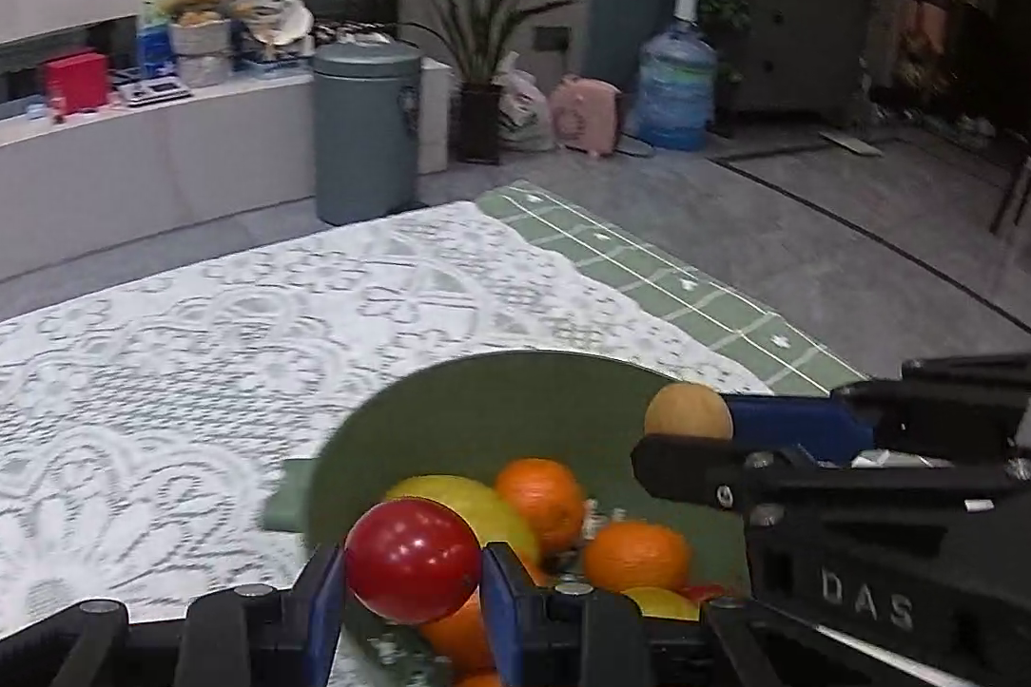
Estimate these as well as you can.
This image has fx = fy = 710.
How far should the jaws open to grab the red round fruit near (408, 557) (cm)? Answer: The real width of the red round fruit near (408, 557) is roughly 3 cm.
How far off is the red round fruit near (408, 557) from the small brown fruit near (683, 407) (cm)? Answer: A straight line from the small brown fruit near (683, 407) to the red round fruit near (408, 557) would be 10 cm long.
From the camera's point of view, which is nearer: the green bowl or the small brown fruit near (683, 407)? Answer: Depth-wise, of the green bowl and the small brown fruit near (683, 407), the nearer is the small brown fruit.
